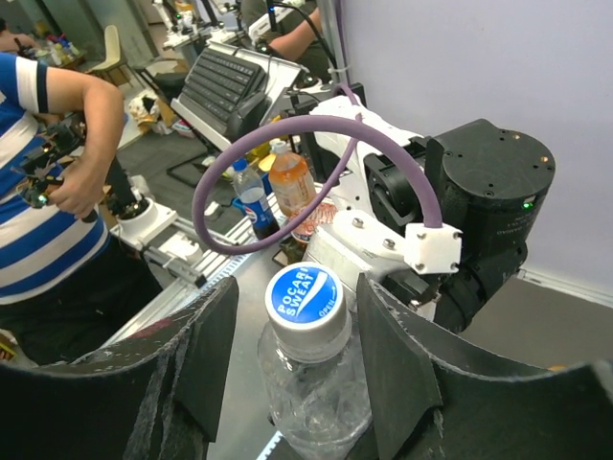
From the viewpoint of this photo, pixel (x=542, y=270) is 75.5 centimetres away.
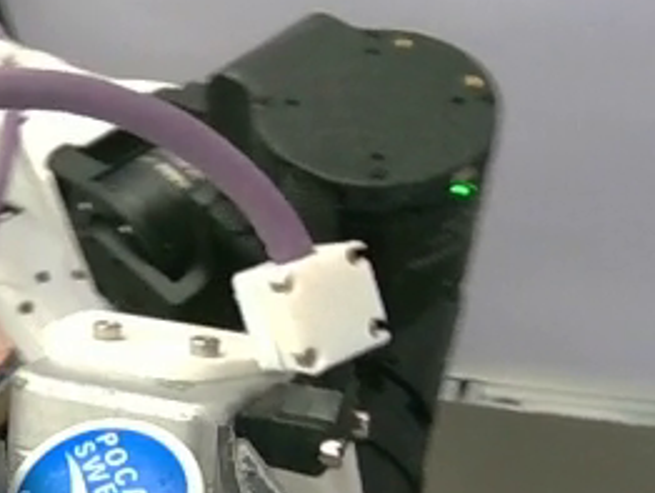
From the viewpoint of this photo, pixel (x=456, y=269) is 26.1 centimetres away.
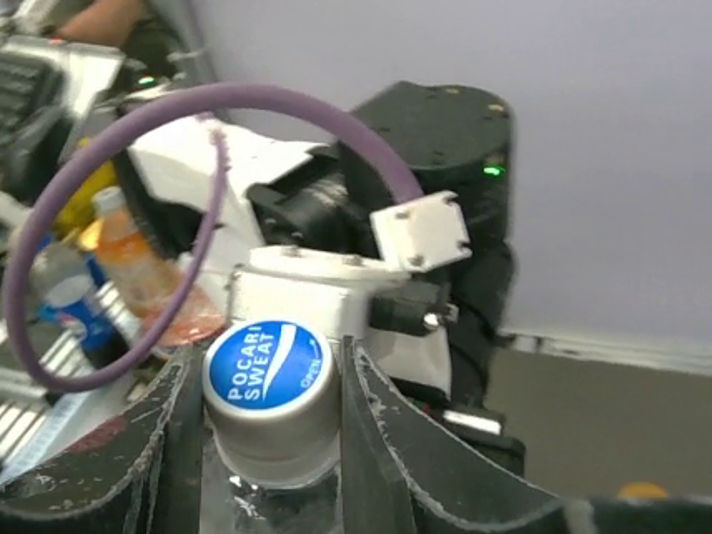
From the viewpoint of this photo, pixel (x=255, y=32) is 70.2 centimetres away.
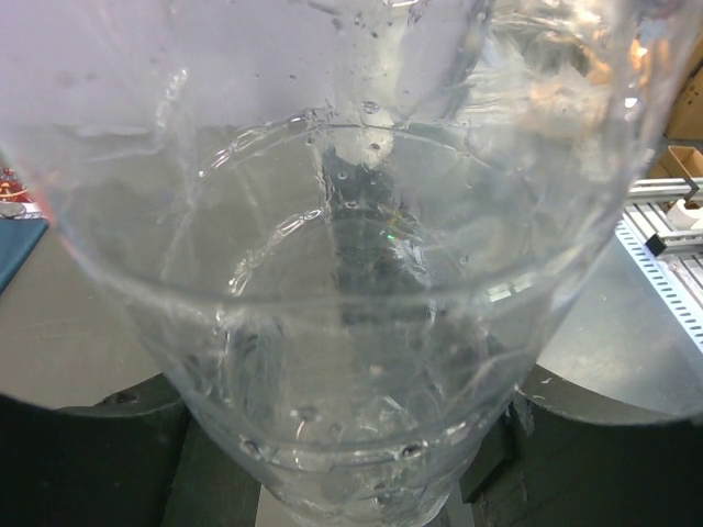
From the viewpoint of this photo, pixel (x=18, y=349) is 46.5 centimetres away.
